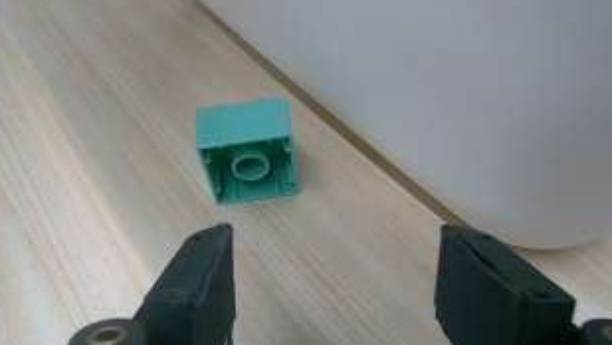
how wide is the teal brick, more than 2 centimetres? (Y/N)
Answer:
Y
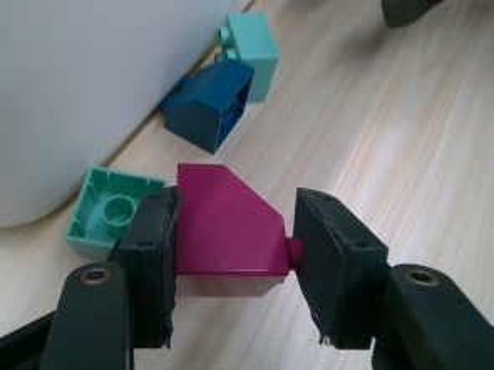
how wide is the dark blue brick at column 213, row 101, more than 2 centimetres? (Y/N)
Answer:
Y
